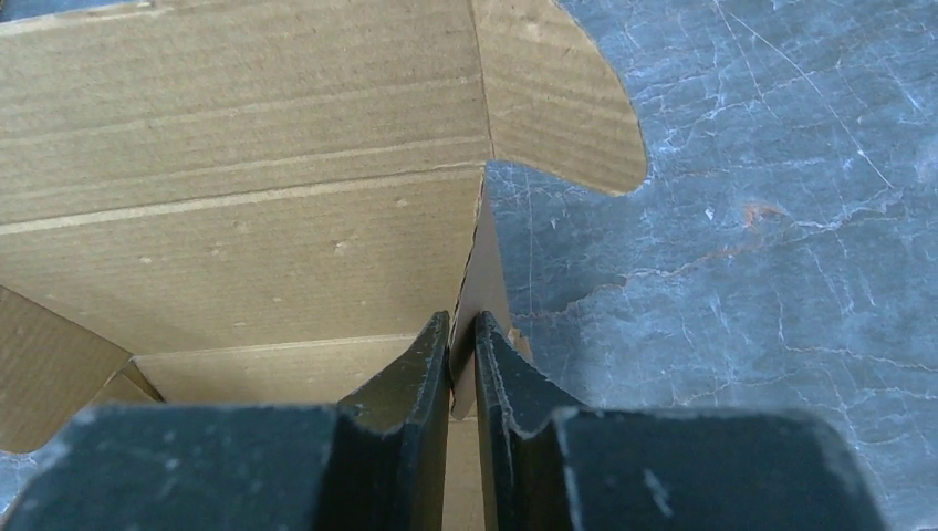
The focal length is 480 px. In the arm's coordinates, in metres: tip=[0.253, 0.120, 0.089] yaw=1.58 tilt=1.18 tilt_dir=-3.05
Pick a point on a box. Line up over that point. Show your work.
Box: at (249, 143)
Going straight down, the gripper lands at: (461, 320)
Gap right in the image ≈ -0.039 m
Gap up in the image ≈ 0.033 m
Image right, in the arm's axes = (cos(yaw), sin(yaw)) = (cos(1.58), sin(1.58)) = (-0.009, 1.000)
Image up, in the arm's axes = (-sin(yaw), cos(yaw)) = (-1.000, -0.009)
Move = gap right × image right + gap up × image up = -0.039 × (-0.009, 1.000) + 0.033 × (-1.000, -0.009) = (-0.033, -0.039) m
Goal = tip + move = (0.253, 0.120) + (-0.033, -0.039) = (0.220, 0.081) m
Distance to move = √((-0.033)² + (-0.039)²) = 0.051 m
Already lined up (within 0.02 m)? 0.051 ≥ 0.02, so no
